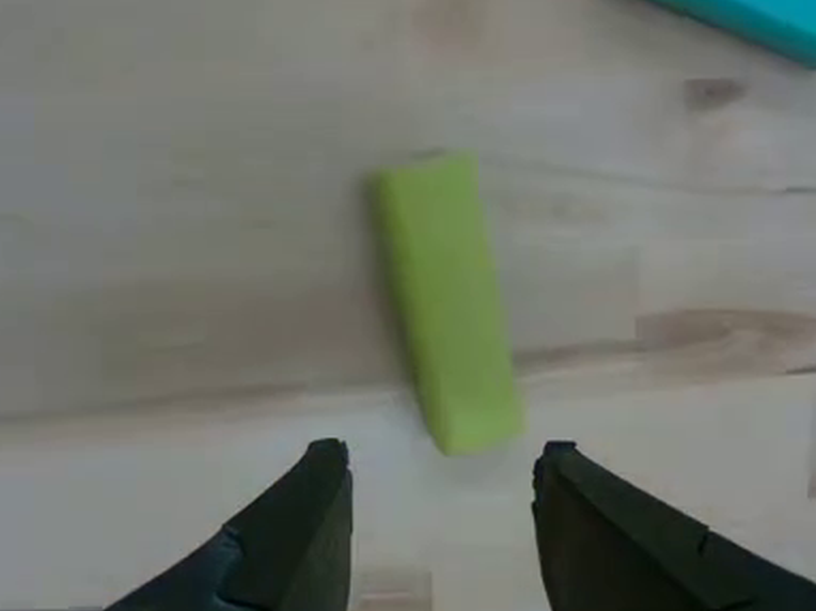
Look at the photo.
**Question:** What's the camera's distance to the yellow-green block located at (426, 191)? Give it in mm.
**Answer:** Around 168 mm.

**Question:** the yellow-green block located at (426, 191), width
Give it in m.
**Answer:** Around 0.025 m.

